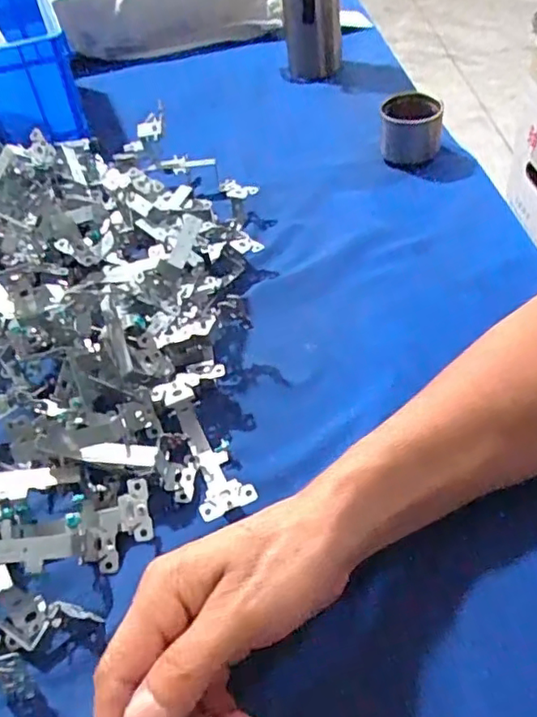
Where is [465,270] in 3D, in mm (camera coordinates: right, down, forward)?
(169, -75, 519)

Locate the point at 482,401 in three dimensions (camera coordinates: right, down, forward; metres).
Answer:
(0.118, 0.024, 0.330)

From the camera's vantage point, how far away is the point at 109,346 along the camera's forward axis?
40.5cm

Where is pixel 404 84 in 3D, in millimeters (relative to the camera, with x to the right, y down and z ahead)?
(179, -357, 806)

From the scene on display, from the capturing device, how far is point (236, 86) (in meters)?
0.868

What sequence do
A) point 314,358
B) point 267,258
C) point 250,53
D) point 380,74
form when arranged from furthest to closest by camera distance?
point 250,53
point 380,74
point 267,258
point 314,358

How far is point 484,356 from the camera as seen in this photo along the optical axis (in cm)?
35.0

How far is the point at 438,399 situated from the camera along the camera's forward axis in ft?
1.094

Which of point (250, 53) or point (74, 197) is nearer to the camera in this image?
point (74, 197)

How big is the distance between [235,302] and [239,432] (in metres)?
0.092

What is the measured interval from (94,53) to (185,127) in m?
0.264

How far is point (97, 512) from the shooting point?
1.188 feet

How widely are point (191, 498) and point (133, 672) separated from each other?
0.139 metres

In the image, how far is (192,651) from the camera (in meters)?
0.240

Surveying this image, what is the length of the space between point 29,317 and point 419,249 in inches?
13.06

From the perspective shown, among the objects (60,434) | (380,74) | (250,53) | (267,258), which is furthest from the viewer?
(250,53)

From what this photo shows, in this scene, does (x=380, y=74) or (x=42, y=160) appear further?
(x=380, y=74)

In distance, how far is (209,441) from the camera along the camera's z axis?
15.92 inches

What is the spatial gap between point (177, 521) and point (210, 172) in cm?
41.1

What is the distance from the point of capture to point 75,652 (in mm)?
316

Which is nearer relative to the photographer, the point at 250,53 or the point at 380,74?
the point at 380,74

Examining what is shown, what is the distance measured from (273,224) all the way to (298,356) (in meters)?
0.175

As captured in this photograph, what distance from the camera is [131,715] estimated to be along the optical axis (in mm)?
231
